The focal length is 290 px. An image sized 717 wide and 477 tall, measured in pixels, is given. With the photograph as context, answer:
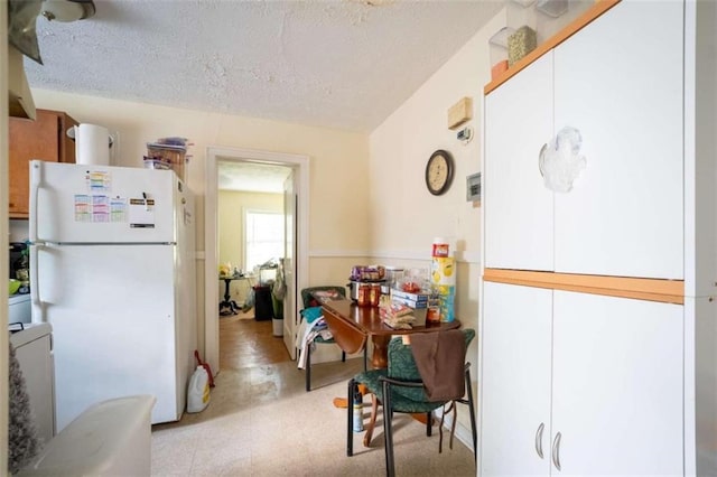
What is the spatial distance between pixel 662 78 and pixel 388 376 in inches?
57.9

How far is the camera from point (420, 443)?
1.85m

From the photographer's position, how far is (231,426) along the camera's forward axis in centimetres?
203

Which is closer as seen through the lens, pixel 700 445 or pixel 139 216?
pixel 700 445

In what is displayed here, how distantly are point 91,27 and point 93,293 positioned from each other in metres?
1.59

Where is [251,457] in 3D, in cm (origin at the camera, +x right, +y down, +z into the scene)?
(-63, 128, 172)

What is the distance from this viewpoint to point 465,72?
6.14ft

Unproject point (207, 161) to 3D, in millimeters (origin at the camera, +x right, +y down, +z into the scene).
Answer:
(-1455, -741, 2832)

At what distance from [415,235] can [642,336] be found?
1.78 m

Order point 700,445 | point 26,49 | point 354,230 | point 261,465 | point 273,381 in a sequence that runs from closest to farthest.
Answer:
point 26,49 → point 700,445 → point 261,465 → point 273,381 → point 354,230

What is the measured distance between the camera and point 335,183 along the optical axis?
10.8ft

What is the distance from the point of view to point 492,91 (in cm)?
120

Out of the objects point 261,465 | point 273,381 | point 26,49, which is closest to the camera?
point 26,49

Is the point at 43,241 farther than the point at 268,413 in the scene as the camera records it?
No

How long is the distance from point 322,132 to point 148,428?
9.63ft

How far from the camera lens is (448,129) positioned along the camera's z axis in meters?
2.04

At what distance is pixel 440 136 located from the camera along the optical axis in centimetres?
214

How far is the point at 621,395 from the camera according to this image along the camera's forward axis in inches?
29.7

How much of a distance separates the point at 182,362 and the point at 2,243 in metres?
2.08

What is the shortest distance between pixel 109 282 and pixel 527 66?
2.51 meters

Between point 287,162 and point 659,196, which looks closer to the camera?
point 659,196

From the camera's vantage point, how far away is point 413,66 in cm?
210

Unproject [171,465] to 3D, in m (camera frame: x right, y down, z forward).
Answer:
(-1.05, 1.28, 1.66)
